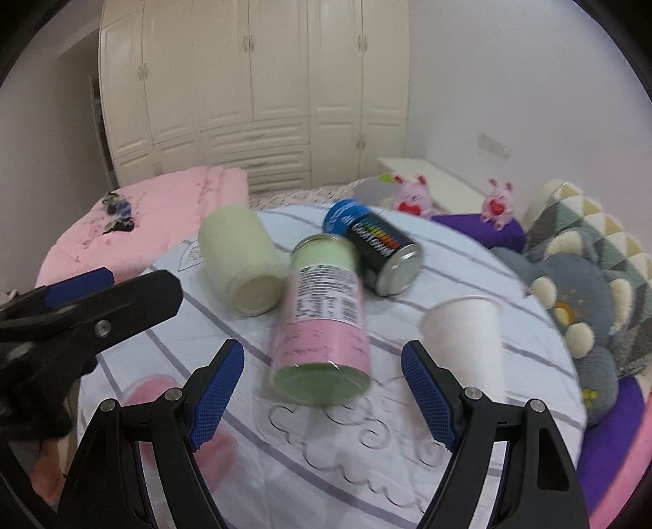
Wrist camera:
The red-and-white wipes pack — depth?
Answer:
No red-and-white wipes pack in view, so I can't say.
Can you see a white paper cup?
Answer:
Yes.
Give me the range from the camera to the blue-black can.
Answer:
23.3 cm, roughly.
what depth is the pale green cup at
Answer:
Somewhere near 20.9 cm.
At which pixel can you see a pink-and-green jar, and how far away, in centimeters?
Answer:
322,326, 15.3 cm
